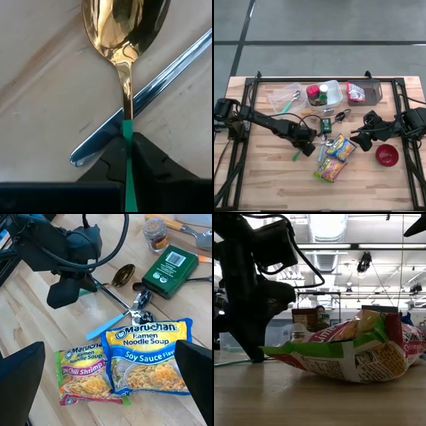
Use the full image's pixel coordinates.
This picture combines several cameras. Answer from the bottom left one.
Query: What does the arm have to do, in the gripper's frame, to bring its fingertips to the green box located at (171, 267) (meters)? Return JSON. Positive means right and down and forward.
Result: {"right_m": 0.118, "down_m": -0.023, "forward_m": 0.242}
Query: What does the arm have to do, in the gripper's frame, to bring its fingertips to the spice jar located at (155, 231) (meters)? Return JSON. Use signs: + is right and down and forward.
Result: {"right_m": 0.092, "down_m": -0.082, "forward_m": 0.274}
